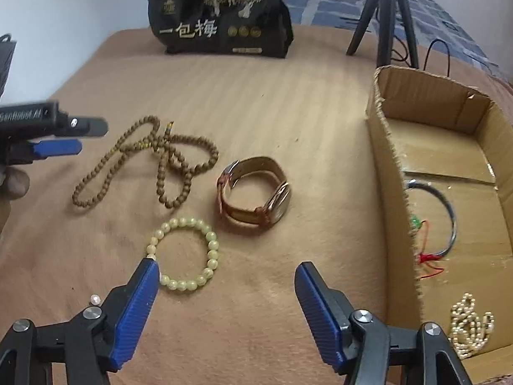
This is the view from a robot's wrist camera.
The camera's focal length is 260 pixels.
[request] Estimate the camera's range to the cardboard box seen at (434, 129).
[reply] 209 millimeters
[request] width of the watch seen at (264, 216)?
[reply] 56 millimeters
